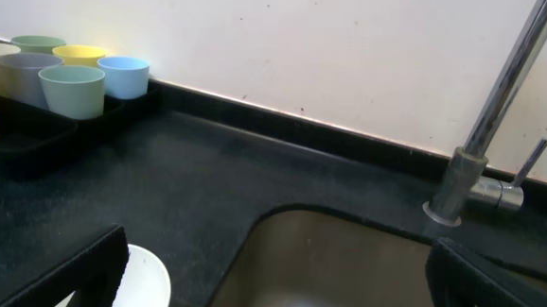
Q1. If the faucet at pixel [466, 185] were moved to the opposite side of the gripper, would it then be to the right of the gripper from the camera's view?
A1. no

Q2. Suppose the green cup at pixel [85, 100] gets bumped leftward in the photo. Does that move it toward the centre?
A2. no

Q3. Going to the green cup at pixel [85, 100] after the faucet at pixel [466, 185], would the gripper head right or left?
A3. left

